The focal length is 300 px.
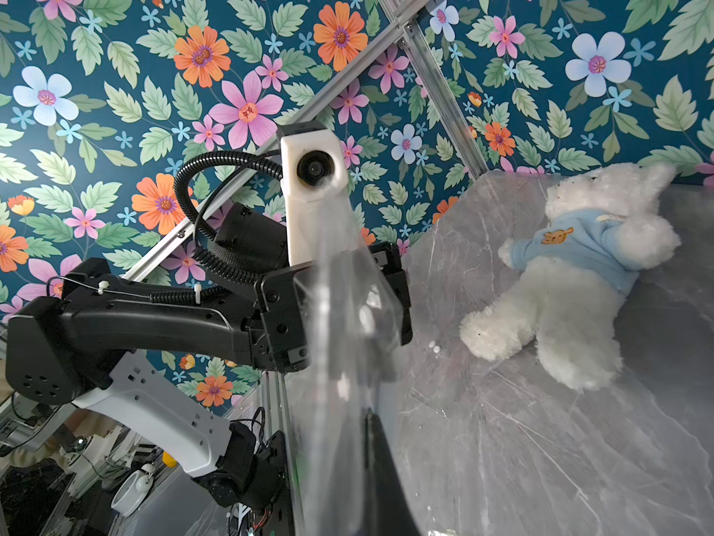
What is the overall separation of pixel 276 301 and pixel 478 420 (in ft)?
1.126

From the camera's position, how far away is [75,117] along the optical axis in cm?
54.4

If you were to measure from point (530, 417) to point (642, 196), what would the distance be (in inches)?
10.74

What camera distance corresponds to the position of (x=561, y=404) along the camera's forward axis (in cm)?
35.0

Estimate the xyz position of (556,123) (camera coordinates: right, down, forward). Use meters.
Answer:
(0.359, -0.243, 0.538)

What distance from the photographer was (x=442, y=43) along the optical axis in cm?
61.9

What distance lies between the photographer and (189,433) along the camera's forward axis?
0.410 m

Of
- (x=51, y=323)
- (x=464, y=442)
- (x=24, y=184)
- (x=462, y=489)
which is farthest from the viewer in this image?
(x=24, y=184)

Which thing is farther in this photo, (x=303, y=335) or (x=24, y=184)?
(x=24, y=184)

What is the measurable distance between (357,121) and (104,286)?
1.917 feet

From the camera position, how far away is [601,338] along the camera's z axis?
0.915 feet

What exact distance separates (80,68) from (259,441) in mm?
751

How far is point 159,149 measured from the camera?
0.596 metres

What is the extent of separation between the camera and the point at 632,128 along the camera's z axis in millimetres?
444

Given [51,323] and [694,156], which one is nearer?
[51,323]

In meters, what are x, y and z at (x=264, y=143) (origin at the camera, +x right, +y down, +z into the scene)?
(-0.201, -0.255, 0.646)

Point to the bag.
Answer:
[343,333]

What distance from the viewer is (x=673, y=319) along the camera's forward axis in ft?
1.095
